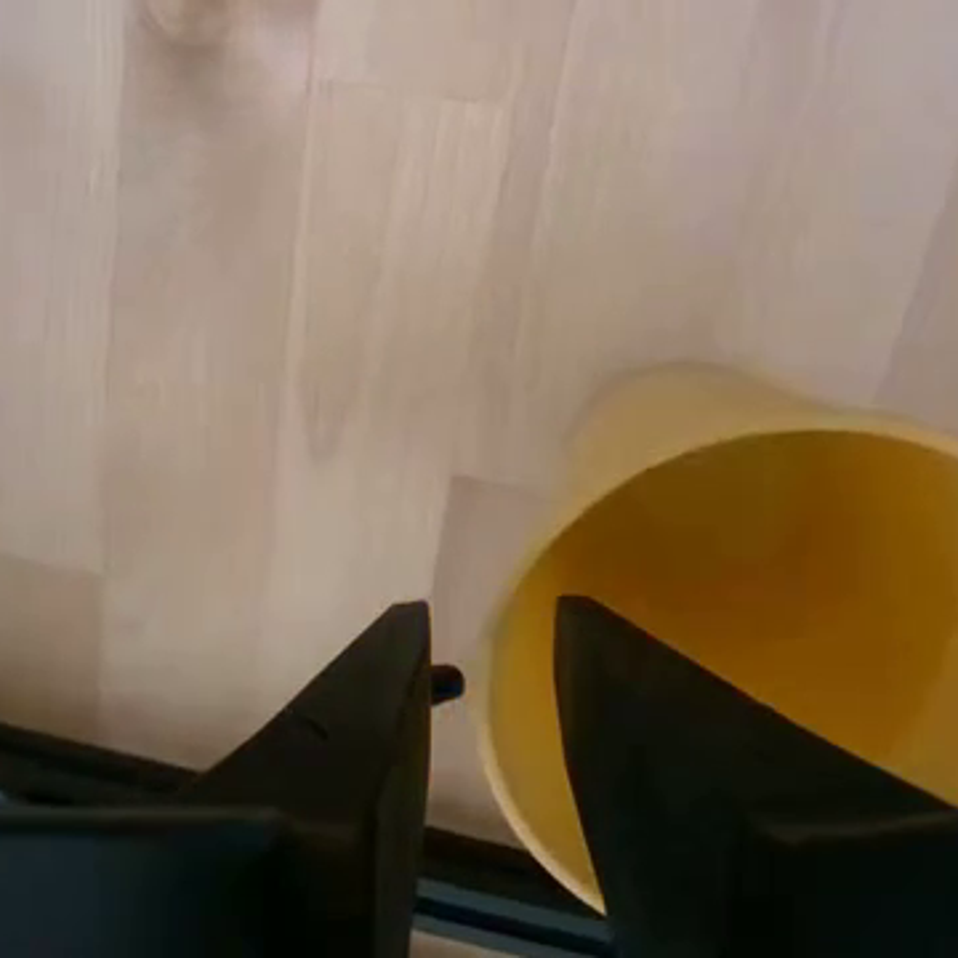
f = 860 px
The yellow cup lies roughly 0.126 meters from the fingertips.
